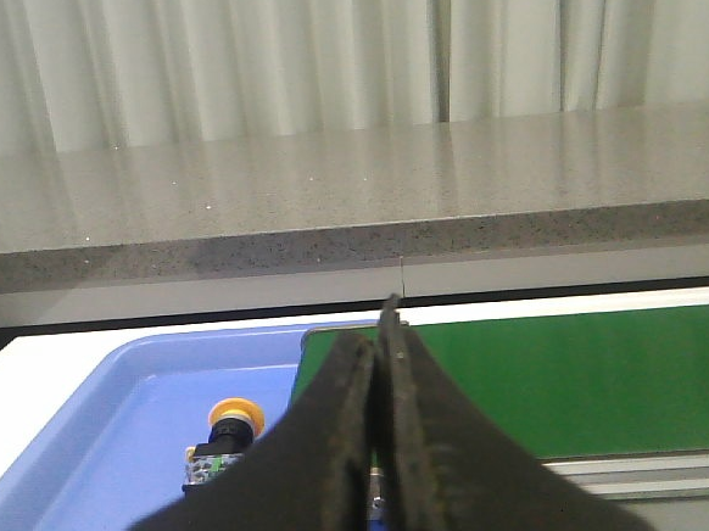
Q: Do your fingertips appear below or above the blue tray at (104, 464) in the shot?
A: above
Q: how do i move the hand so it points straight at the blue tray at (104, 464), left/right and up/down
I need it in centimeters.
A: left by 18.4 centimetres, down by 22.5 centimetres
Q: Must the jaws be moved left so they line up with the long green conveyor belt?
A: no
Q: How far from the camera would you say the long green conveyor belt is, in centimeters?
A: 34.5 centimetres
